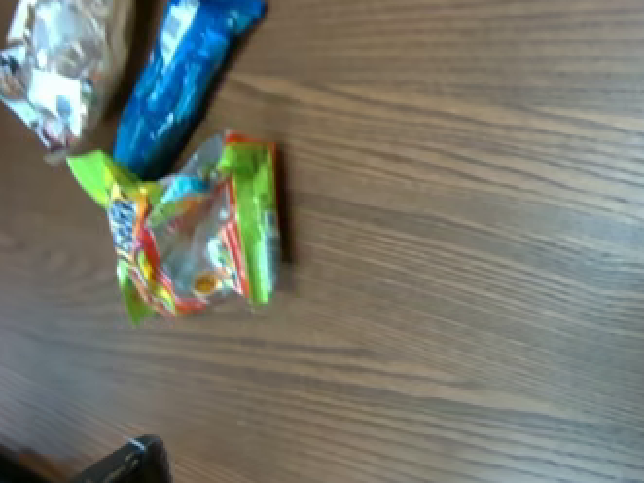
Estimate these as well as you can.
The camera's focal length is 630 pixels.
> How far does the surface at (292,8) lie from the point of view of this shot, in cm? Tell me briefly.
42.8 centimeters, roughly.
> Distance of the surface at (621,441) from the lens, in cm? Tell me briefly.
31.9 centimeters.
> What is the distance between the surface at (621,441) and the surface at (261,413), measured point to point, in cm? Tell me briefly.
Around 24.6 centimeters, point to point.
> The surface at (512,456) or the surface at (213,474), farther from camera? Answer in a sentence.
That would be the surface at (213,474).
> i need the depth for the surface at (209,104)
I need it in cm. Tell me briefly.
47.3 centimeters.
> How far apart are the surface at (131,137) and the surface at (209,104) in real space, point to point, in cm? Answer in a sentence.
It comes to 5.8 centimeters.
